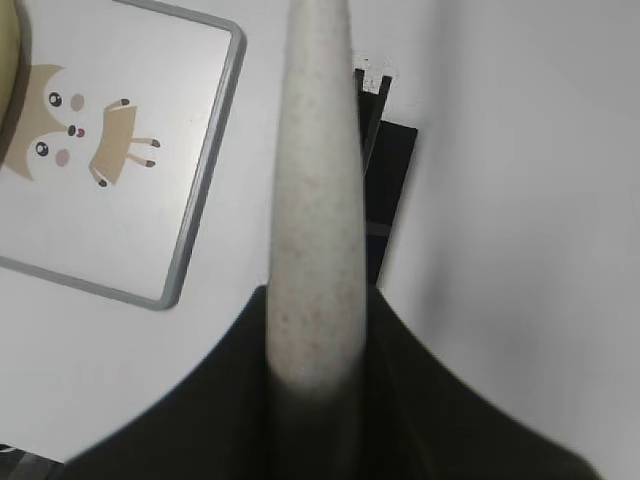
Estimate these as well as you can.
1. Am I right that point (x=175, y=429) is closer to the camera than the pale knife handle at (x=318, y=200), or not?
yes
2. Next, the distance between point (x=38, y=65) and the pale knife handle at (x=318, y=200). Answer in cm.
37.6 centimeters
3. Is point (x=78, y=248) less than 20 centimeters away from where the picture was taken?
no
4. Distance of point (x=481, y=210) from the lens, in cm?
36.0 centimeters
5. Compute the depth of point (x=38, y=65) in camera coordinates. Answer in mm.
376 millimeters
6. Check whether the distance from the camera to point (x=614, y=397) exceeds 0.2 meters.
yes
